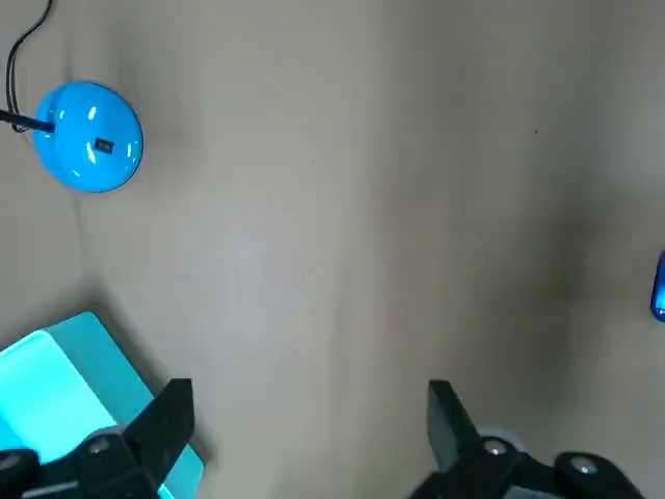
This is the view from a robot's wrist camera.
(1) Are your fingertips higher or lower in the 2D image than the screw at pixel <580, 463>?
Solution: higher
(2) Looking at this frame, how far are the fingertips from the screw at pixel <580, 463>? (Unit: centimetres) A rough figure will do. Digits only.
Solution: 9
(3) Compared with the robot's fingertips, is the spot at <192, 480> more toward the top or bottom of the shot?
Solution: bottom
